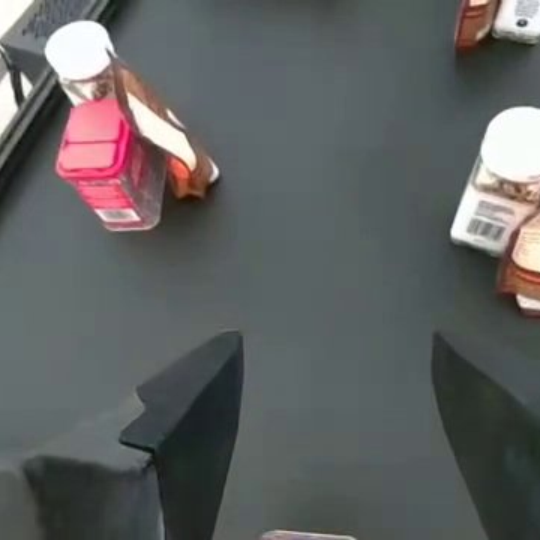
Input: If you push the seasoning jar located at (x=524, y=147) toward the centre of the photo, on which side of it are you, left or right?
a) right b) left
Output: a) right
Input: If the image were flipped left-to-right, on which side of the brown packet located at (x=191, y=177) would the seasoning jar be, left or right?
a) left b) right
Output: a) left
